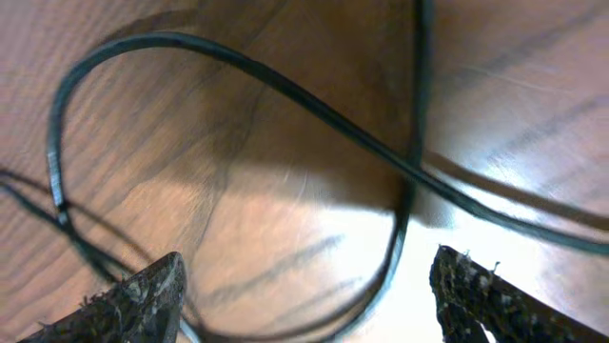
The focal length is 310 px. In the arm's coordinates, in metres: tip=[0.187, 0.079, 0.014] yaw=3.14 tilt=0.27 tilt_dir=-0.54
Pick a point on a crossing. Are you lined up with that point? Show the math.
Crossing: at (409, 176)
Spot straight below the gripper: (319, 236)
Gap right in the picture: about 0.032 m
Gap up in the picture: about 0.028 m
Picture right, in the arm's axes = (cos(yaw), sin(yaw)) = (cos(3.14), sin(3.14)) = (-1.000, 0.002)
Picture up, in the arm's axes = (-sin(yaw), cos(yaw)) = (-0.002, -1.000)
Move = gap right * picture right + gap up * picture up = 0.032 * (-1.000, 0.002) + 0.028 * (-0.002, -1.000) = (-0.032, -0.028) m
Goal = tip + move = (0.187, 0.079) + (-0.032, -0.028) = (0.155, 0.051) m
Distance to move = sqrt((-0.032)^2 + (-0.028)^2) = 0.043 m
Lined up (within 0.02 m)? 0.043 >= 0.02, so no
